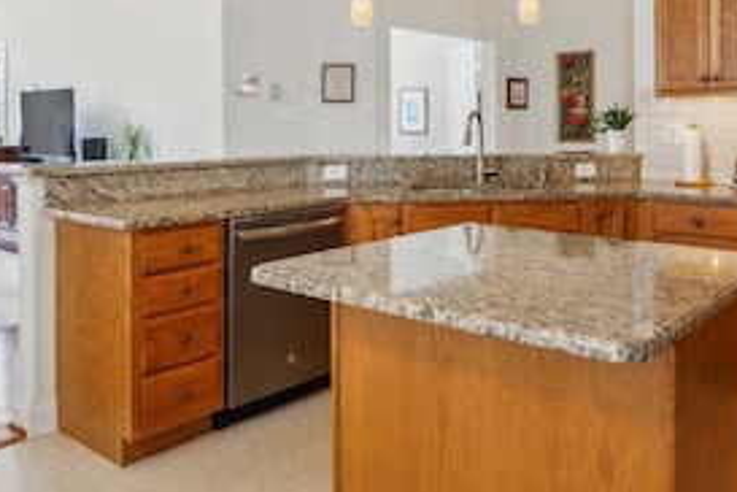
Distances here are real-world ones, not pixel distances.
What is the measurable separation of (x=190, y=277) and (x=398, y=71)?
7187 millimetres

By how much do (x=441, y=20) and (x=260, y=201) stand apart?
13.0 ft

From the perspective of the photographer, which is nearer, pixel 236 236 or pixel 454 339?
pixel 454 339

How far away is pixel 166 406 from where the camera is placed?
2990 millimetres

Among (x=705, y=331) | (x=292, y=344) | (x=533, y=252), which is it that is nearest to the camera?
(x=705, y=331)

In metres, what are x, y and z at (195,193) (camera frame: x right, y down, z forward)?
(-0.82, -0.28, 3.70)

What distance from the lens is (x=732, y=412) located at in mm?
1645

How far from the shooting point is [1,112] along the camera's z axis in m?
9.05

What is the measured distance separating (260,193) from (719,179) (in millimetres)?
2421

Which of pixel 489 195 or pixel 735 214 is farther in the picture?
pixel 489 195

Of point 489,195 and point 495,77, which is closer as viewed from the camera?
point 489,195

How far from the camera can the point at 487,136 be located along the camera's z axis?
8.25 meters

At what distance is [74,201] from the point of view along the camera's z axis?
3.26 m

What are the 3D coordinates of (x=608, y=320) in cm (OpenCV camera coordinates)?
(42, 12, 125)

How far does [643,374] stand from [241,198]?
2.52 m

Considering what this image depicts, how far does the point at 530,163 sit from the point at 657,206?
3.18 feet

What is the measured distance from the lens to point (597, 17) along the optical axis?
23.9 ft

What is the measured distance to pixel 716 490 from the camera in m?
1.56

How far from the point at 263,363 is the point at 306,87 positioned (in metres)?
3.14

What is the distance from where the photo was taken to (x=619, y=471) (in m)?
1.41

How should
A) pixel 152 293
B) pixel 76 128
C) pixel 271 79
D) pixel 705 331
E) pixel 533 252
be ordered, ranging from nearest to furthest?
pixel 705 331 → pixel 533 252 → pixel 152 293 → pixel 271 79 → pixel 76 128

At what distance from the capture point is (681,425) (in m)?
1.35

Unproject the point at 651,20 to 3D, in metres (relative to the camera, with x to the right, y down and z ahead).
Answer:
(1.52, -1.20, 3.63)
